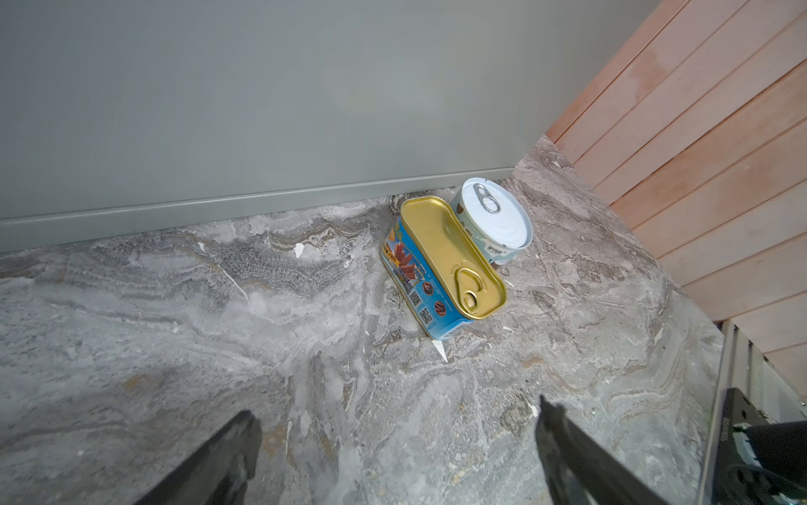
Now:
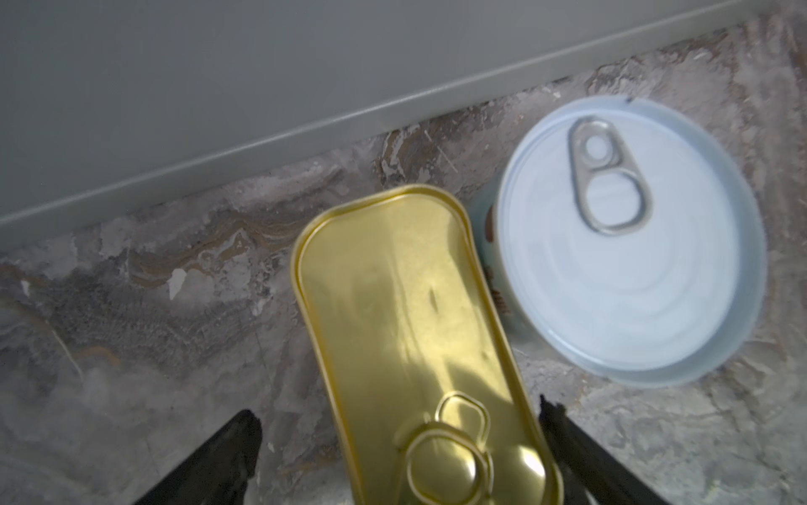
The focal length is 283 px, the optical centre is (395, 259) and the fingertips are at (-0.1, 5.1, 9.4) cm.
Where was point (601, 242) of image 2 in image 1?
[490, 214]
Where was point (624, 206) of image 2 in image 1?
[493, 207]
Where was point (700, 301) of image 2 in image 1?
[519, 232]
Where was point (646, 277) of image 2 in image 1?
[505, 225]
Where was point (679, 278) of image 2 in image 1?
[512, 226]
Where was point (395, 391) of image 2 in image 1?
[446, 257]
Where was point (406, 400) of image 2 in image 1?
[451, 259]
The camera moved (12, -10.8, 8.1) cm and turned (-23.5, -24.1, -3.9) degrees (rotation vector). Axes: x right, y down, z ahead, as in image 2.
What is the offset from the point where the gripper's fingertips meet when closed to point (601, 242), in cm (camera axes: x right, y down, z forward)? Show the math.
Match in image 1: (490, 214)
Lens distortion: small
Corrected for the turn = (490, 214) rotated by (23.5, 24.1, 3.9) degrees = (710, 52)
Shift in y = 52 - 242 = -190 px
Pixels from centre = 52 - 259 = -207 px
Depth = (focal length * move down - pixels from centre * move ahead) / shift = (283 * (-10.8) - (-207) * 8.1) / (-190) = (-3056.4 - (-1676.7)) / (-190) = -1379.7 / (-190) = 7.3 cm
Right of the camera = (x - centre x) * depth / focal length = (601 - 395) * 7.3 / 283 = 5.3 cm
Down from the camera = (y - centre y) * depth / focal length = (242 - 259) * 7.3 / 283 = -0.4 cm
From the fingertips = (right, down, depth) - fingertips = (5.3, -0.4, 7.3) - (-0.1, 5.1, 9.4) = (5.4, -5.5, -2.1) cm
Between the fingers? no
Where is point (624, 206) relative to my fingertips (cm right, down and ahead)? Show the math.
Match in image 1: (493, 207)
Lens distortion: small
Corrected for the turn = (493, 207) rotated by (23.5, 24.1, 3.9) degrees = (721, 38)
Shift in y = 38 - 206 = -168 px
Pixels from centre = 38 - 259 = -221 px
Depth = (focal length * move down - pixels from centre * move ahead) / shift = (283 * (-10.8) - (-221) * 8.1) / (-168) = (-3056.4 - (-1790.1)) / (-168) = -1266.3 / (-168) = 7.5 cm
Right of the camera = (x - centre x) * depth / focal length = (624 - 395) * 7.5 / 283 = 6.1 cm
Down from the camera = (y - centre y) * depth / focal length = (206 - 259) * 7.5 / 283 = -1.4 cm
From the fingertips = (right, down, depth) - fingertips = (6.1, -1.4, 7.5) - (-0.1, 5.1, 9.4) = (6.2, -6.5, -1.9) cm
Between the fingers? no
